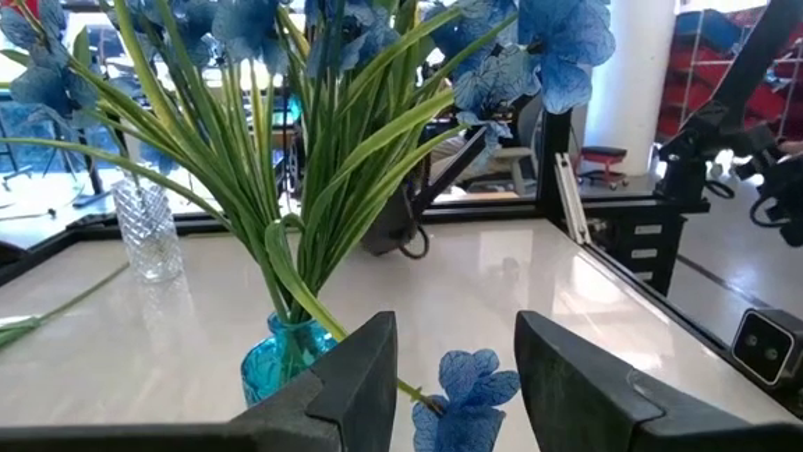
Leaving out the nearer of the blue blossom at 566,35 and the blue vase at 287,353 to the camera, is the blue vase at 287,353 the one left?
yes
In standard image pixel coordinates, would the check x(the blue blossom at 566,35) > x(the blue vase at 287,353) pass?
yes
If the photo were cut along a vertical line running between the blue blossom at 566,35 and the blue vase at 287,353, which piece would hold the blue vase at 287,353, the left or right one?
left
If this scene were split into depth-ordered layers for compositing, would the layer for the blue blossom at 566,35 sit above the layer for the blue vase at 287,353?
yes
